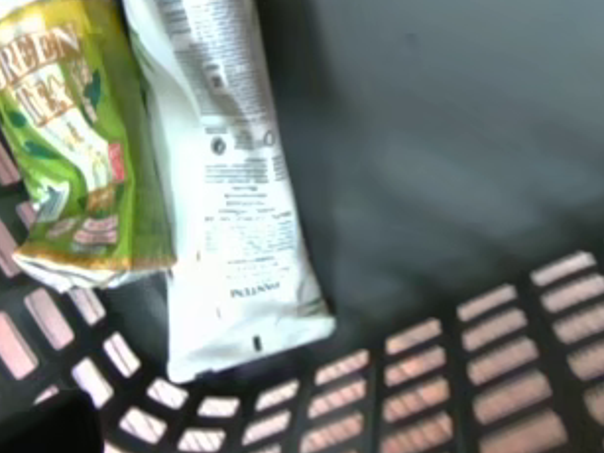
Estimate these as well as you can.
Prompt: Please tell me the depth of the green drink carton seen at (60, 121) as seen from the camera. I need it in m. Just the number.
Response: 0.263

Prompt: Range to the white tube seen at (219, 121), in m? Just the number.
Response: 0.264

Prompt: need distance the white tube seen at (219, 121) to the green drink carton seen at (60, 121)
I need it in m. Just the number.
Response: 0.059

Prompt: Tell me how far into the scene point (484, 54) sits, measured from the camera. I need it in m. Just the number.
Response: 0.270

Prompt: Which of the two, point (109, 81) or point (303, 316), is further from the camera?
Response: point (303, 316)

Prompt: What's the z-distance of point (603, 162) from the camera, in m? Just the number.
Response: 0.268

